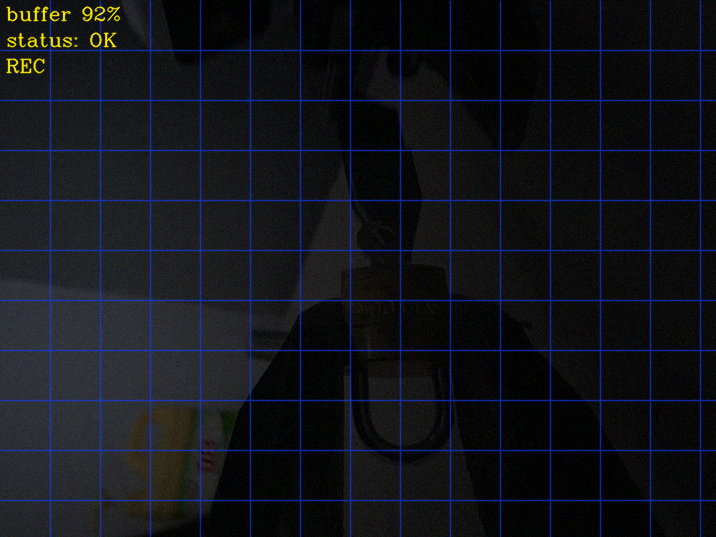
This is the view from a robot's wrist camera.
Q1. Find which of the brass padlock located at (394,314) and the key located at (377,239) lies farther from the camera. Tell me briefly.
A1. The key, I'd say.

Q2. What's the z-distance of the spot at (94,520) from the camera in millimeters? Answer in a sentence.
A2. Its depth is about 465 millimetres.

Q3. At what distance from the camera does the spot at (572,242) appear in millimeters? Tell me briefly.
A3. Maybe 194 millimetres.

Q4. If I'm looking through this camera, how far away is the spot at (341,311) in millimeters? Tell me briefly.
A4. Maybe 94 millimetres.

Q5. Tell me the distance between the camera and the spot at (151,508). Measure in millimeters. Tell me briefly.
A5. About 467 millimetres.

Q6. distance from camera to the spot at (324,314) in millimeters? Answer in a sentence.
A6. The depth is 87 millimetres.

